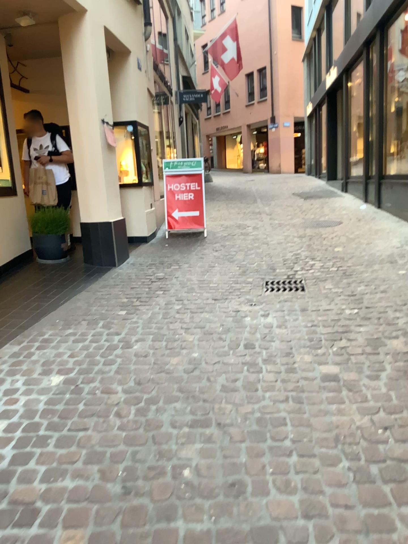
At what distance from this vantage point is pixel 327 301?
364cm

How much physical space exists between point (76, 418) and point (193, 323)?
4.41 ft

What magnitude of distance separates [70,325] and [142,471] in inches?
72.3

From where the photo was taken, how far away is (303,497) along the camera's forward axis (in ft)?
5.39

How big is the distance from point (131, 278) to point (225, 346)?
195 cm

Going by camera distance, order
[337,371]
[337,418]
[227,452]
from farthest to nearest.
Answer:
1. [337,371]
2. [337,418]
3. [227,452]

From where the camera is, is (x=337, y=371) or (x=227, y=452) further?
(x=337, y=371)

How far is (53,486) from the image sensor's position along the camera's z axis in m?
1.75

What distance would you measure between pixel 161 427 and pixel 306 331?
1389 mm

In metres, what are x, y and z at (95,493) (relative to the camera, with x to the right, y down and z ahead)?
(-0.41, 0.87, 1.71)

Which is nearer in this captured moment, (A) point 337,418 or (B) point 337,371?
(A) point 337,418

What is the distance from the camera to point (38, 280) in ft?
15.0

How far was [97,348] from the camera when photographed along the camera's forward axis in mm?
2992

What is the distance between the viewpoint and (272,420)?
2.11 m

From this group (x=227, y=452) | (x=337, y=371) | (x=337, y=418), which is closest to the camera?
(x=227, y=452)

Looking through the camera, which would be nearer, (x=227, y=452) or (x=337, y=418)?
(x=227, y=452)

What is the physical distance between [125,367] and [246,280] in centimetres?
199

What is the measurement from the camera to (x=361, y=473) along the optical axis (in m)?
1.74

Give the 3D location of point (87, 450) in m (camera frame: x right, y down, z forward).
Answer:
(-0.51, 0.81, 1.96)

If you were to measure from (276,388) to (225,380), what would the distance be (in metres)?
0.29

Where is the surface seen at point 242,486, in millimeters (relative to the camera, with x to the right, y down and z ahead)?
(150, 844, 1710)

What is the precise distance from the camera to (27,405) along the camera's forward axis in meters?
2.34

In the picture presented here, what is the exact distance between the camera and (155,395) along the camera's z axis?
7.82 feet
